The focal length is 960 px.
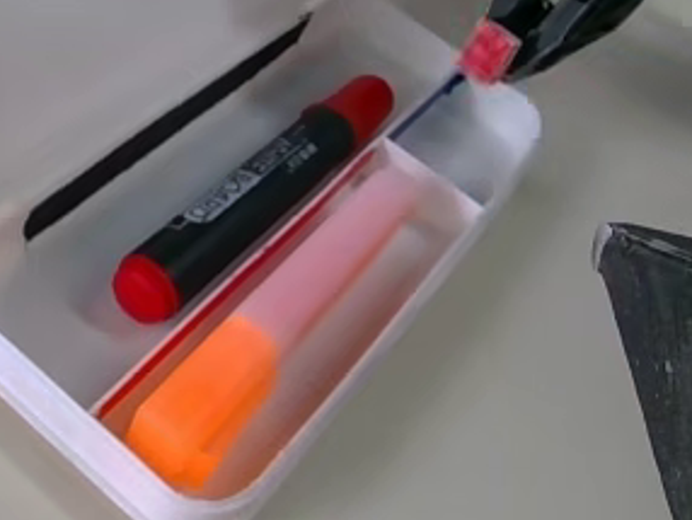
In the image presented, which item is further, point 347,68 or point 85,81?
point 347,68

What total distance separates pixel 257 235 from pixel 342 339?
3.7 cm

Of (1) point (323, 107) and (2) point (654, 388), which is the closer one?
(2) point (654, 388)

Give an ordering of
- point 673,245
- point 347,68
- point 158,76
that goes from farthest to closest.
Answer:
point 347,68
point 158,76
point 673,245

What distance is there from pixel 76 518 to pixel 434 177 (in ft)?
0.483

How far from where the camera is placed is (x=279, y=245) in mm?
259

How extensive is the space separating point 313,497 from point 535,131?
0.154m

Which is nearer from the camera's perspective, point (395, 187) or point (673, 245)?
point (673, 245)

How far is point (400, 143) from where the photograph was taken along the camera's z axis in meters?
0.320

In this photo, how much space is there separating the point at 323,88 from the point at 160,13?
0.079m

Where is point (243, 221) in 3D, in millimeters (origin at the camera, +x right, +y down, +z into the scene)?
(-27, -10, 250)

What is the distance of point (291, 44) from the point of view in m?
0.321

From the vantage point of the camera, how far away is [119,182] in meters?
0.264

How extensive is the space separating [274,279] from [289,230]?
28 mm

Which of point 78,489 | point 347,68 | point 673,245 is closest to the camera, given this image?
point 673,245

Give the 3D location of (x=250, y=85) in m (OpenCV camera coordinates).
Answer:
(-0.031, -0.057, 0.308)

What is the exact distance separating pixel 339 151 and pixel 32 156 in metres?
0.095

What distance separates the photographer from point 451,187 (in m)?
0.297

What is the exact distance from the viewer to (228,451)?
22.7cm

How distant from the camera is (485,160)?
1.088 feet

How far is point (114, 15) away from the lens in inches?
9.40

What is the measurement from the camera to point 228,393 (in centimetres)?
21.3

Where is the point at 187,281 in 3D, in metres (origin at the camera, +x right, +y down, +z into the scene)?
(-0.039, 0.005, 0.233)
